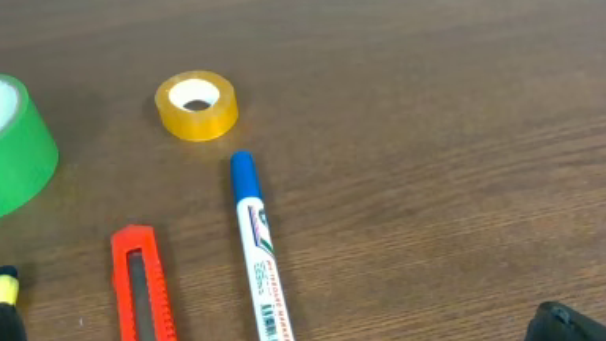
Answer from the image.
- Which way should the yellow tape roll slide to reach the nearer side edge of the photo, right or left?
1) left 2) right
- 1)
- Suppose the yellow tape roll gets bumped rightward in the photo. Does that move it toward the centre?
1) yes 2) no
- 1)
